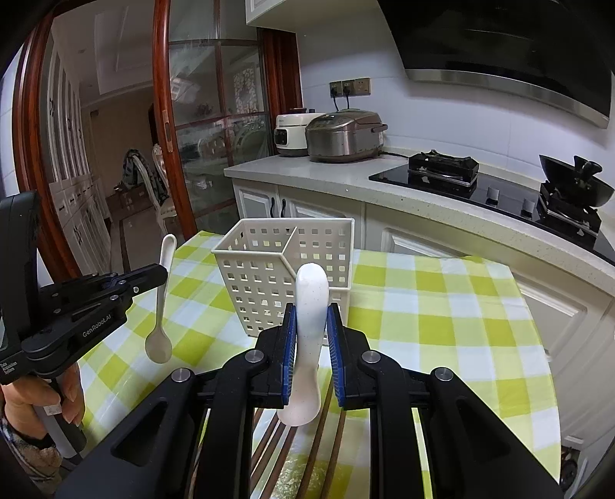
Query: The surface at <188, 366> vs the surface at <472, 419>: is the first one farther from the camera?
Result: Yes
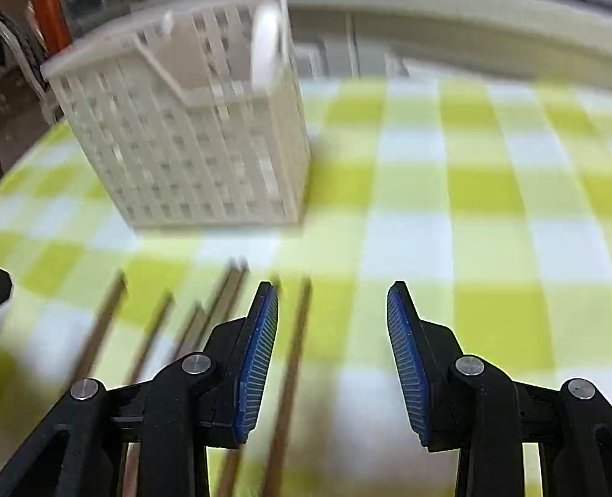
Query: The surface at <325, 342> vs the surface at <346, 483>: is the first one farther from the camera?
Result: Yes
